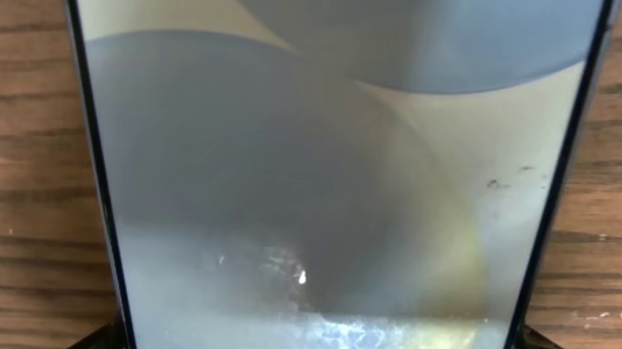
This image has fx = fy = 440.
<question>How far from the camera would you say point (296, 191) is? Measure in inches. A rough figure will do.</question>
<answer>~3in</answer>
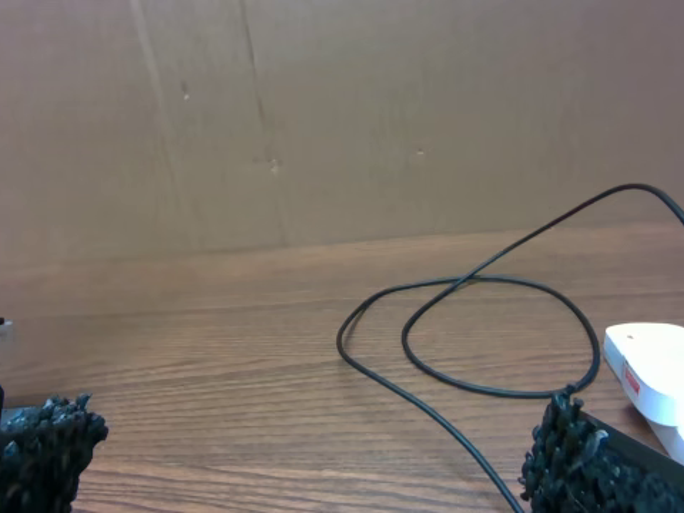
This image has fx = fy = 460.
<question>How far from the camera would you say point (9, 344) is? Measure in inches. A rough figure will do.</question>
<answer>~20in</answer>
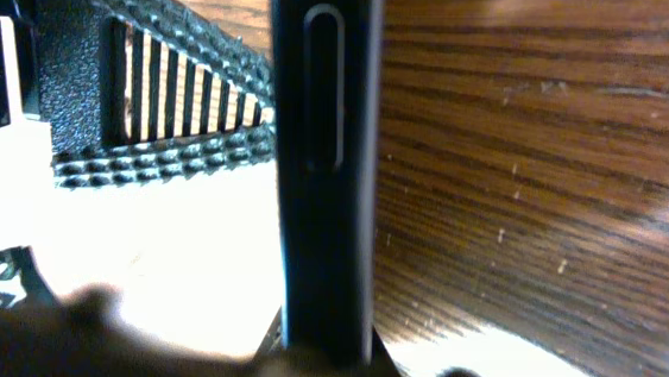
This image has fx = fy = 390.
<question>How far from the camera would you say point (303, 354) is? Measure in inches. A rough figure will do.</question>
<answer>~3in</answer>
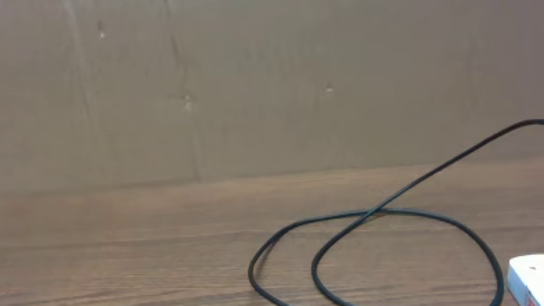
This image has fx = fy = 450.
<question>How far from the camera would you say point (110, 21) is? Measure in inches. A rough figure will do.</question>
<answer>~23in</answer>
